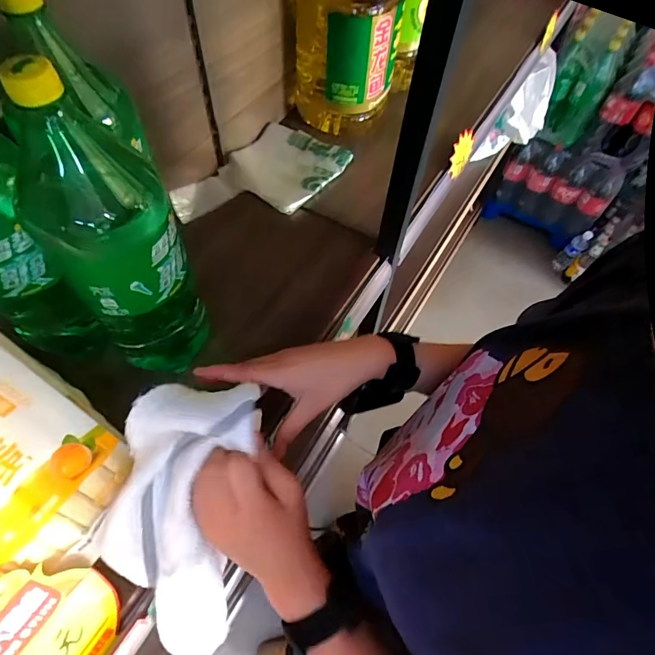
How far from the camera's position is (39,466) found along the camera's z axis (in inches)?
13.86

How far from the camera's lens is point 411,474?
27.6 cm

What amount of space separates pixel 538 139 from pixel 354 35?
112.6 centimetres

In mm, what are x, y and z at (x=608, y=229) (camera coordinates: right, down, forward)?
(1075, -376, 1629)

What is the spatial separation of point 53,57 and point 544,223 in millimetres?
1833

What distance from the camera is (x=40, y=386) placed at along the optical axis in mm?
341

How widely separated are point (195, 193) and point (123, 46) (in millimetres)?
200

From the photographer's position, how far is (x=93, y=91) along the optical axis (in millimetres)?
365

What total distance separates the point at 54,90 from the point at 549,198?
5.672 ft

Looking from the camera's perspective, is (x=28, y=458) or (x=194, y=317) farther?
(x=194, y=317)

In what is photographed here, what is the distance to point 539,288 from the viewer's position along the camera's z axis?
181.0cm

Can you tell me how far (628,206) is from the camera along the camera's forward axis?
5.300 ft

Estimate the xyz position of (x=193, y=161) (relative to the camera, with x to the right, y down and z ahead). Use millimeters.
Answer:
(-207, -256, 658)

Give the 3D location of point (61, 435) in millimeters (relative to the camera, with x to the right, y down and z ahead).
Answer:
(-225, 91, 360)

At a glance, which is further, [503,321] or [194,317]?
[503,321]

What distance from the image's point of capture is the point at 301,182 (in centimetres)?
66.7

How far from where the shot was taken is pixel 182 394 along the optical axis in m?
0.347

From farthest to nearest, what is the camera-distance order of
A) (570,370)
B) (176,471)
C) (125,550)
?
(125,550) > (176,471) > (570,370)

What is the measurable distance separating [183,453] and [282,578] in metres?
0.123

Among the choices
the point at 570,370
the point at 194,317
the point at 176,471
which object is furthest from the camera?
the point at 194,317

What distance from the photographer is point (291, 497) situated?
334mm

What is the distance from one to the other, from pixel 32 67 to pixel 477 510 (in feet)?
1.124

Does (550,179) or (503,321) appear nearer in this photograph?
(550,179)
